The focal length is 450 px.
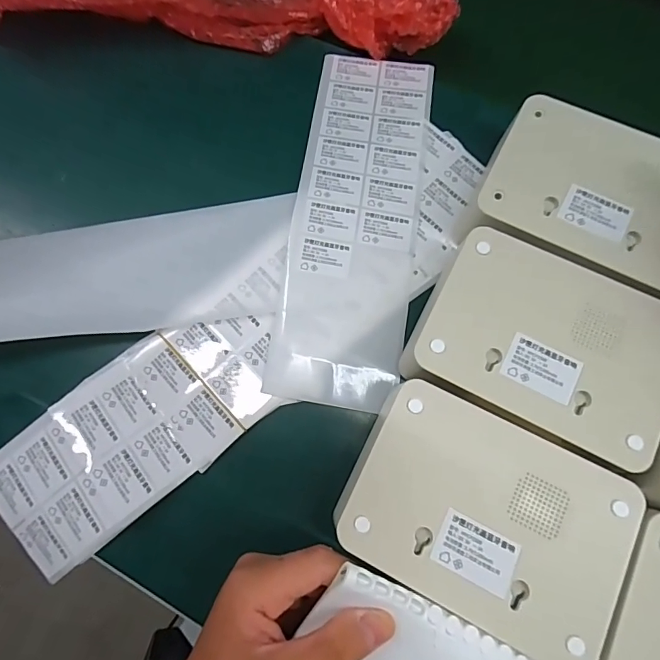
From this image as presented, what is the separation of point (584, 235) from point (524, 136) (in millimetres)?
79

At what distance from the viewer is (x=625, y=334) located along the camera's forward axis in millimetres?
281

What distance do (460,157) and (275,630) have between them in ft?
1.128

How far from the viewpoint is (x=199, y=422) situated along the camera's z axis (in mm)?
313

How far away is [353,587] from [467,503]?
77 mm

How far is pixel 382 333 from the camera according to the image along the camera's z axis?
0.330 m

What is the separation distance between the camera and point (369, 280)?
33.8 centimetres

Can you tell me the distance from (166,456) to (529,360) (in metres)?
0.240

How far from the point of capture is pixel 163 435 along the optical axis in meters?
0.310

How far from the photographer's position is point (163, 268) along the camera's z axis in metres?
0.334

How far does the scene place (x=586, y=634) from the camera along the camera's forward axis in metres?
0.245

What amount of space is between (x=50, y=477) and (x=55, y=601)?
85.0 cm

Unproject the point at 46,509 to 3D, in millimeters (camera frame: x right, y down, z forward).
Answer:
(-192, 121, 298)

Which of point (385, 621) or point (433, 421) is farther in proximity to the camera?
point (433, 421)

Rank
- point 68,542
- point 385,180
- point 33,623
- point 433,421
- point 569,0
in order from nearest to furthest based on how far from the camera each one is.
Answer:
point 433,421, point 68,542, point 385,180, point 569,0, point 33,623

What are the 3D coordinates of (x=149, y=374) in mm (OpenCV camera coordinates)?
(-131, 32, 319)

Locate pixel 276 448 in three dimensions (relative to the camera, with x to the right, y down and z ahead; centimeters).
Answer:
(-3.8, 8.2, 31.7)

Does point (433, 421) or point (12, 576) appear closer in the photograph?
point (433, 421)

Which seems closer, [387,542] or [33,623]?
[387,542]

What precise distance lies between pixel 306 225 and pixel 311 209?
1.4 centimetres

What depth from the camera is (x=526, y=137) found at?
0.311 m

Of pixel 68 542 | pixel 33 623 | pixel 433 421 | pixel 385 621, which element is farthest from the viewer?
pixel 33 623

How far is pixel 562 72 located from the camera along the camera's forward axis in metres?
0.520
